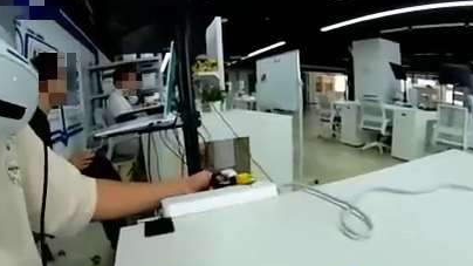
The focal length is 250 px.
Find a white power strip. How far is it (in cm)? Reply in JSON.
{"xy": [185, 205], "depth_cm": 42.2}
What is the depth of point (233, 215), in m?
0.41
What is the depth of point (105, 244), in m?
1.49
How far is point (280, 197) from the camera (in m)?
0.47
